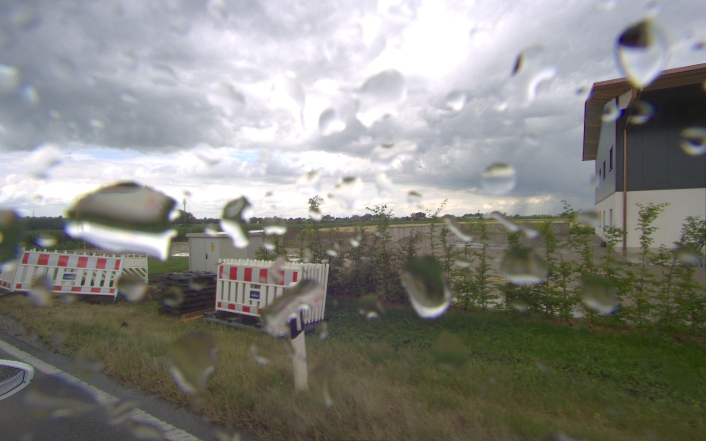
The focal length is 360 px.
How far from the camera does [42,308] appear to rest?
669 cm

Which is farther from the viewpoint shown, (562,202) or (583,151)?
(583,151)

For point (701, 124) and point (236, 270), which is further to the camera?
point (701, 124)

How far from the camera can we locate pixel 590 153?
122 ft

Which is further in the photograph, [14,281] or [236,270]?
[14,281]

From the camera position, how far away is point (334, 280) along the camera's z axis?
27.5 feet

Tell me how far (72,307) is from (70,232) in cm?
3776

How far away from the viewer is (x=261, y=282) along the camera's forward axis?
668 centimetres

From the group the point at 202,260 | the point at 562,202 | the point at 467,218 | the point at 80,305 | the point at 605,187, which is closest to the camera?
the point at 562,202

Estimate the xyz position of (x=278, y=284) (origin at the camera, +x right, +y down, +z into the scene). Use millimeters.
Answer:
(-1324, 986, 6426)

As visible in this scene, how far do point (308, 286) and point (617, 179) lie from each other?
1922 cm

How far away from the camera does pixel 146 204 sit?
699 inches

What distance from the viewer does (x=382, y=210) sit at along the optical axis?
297 inches

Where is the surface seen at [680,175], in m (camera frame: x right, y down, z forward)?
(15.72, -2.39, 17.35)

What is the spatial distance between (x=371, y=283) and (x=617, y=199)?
17261mm

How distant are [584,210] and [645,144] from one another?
16631 millimetres

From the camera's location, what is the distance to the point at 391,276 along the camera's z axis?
25.0ft

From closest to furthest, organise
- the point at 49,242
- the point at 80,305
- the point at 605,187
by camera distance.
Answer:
the point at 80,305, the point at 605,187, the point at 49,242

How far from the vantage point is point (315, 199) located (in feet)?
28.2

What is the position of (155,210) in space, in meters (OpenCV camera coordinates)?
(-9.81, -0.80, 17.90)

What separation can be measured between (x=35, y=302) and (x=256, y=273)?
454 cm

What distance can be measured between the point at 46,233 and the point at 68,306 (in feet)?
116

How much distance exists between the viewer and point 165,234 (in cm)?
4593
